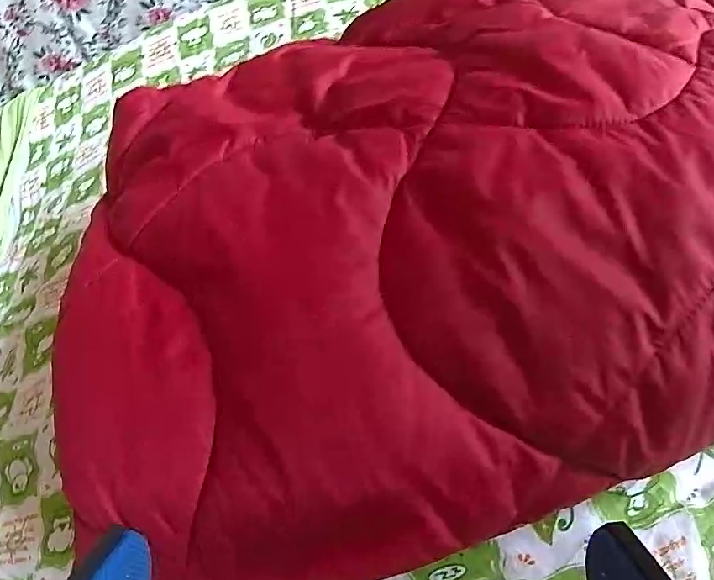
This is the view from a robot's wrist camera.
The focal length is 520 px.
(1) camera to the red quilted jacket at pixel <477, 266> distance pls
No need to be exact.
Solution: 15 centimeters
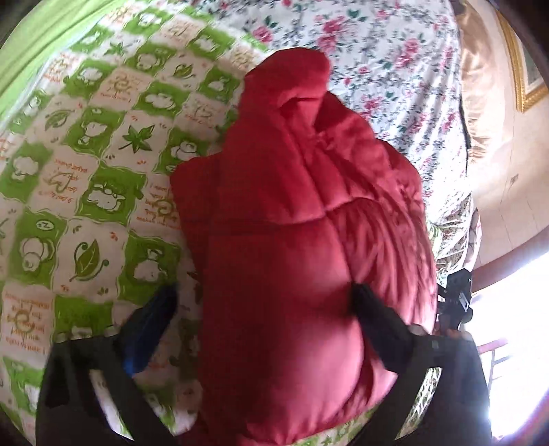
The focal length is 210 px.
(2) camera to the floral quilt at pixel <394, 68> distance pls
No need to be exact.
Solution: 20 centimeters
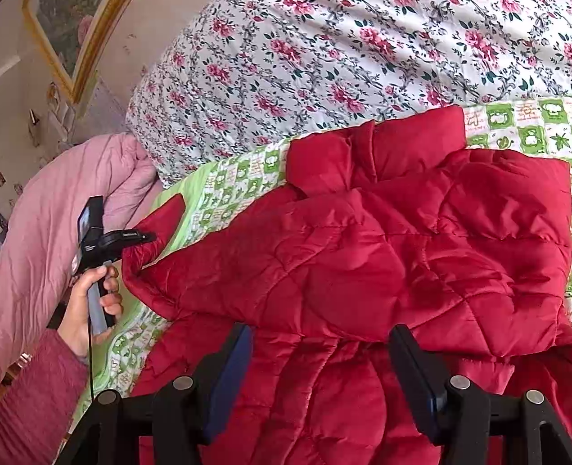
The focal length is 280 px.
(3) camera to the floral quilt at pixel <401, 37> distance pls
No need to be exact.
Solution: 29 centimeters
